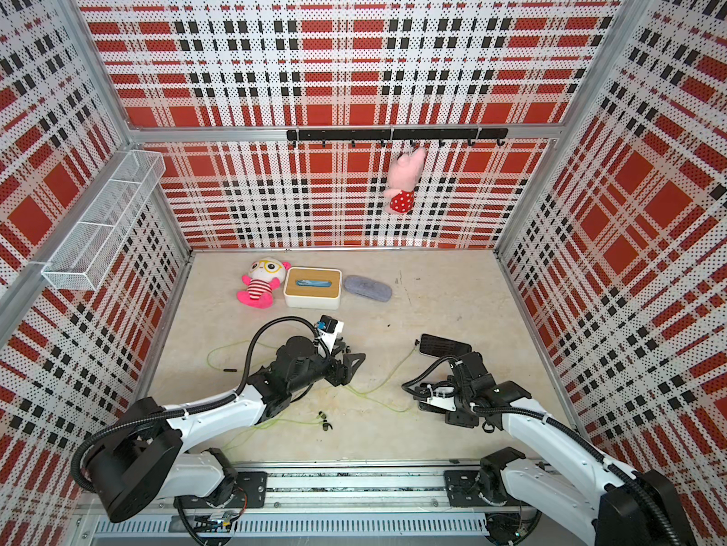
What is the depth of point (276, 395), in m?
0.625
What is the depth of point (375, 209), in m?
1.162
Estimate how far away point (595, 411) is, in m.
0.841
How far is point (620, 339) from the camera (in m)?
0.764
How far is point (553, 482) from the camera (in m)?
0.560
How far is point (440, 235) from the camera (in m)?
1.247
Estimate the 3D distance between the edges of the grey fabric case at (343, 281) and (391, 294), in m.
0.163
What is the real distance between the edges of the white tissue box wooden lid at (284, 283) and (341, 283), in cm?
18.6
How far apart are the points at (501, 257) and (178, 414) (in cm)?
120.8
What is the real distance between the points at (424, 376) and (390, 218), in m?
0.667
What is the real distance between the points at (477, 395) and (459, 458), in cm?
27.6
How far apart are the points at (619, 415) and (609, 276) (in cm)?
32.3
